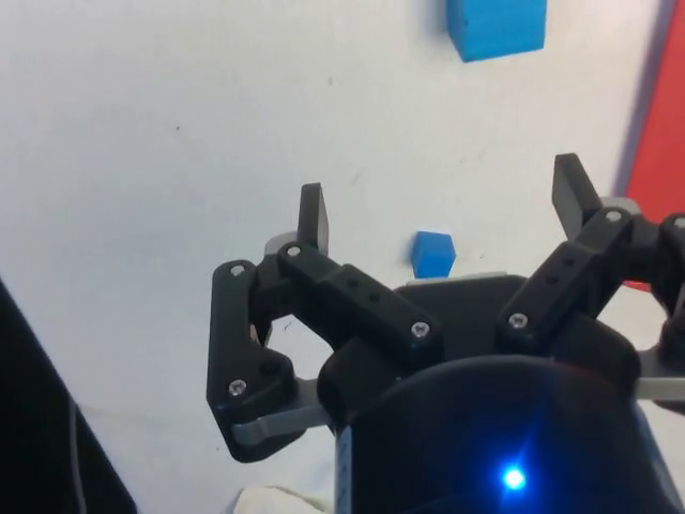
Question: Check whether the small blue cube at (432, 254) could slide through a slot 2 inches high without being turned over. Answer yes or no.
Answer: Yes.

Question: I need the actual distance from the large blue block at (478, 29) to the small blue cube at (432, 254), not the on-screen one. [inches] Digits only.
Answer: 7.8

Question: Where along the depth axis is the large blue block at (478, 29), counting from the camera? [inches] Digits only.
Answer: 15.3

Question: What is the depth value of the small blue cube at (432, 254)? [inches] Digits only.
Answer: 21.1

